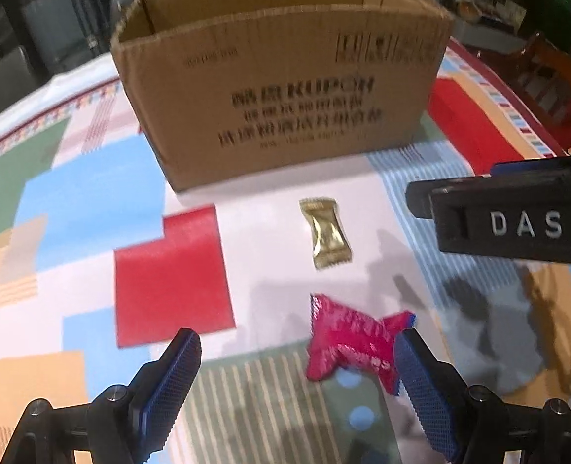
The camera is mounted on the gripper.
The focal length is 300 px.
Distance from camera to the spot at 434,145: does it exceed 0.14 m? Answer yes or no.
Yes

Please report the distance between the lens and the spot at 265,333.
19.7 cm

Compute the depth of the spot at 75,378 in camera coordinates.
17.7 cm

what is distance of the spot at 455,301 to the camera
20.1 cm

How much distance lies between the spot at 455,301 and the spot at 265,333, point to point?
14.4 cm

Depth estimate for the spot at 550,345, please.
17.3 cm

